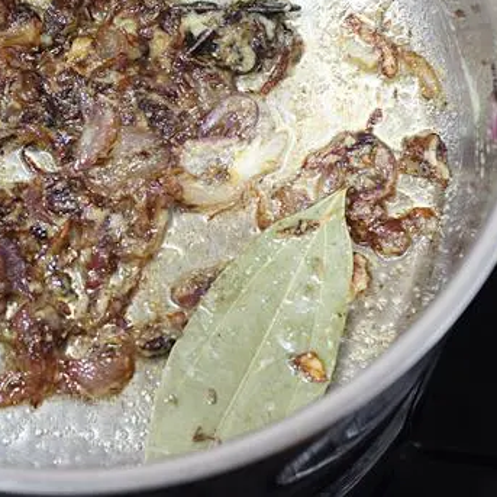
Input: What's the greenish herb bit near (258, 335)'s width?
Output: 1.3 in
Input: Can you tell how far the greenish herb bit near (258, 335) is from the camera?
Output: 14.4 in
